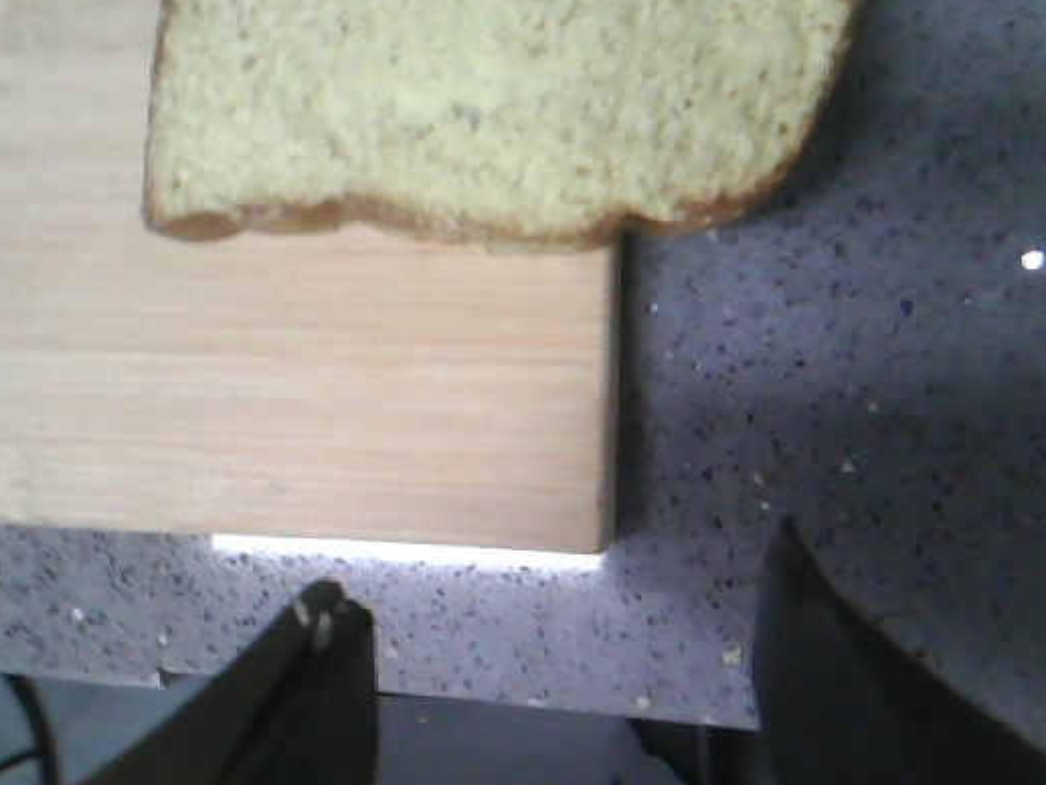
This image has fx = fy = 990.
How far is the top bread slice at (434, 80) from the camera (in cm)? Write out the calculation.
Actual size ≈ 13.9 cm
Edges: (154, 80), (832, 80)
Size in pixels = 832 - 154 = 678 px
Depth = focal length * actual size / size in pixels = 990 * 13.9 / 678 = 20.3 cm
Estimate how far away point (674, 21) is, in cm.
19.2
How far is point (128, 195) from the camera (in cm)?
23.4
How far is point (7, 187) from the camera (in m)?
0.24
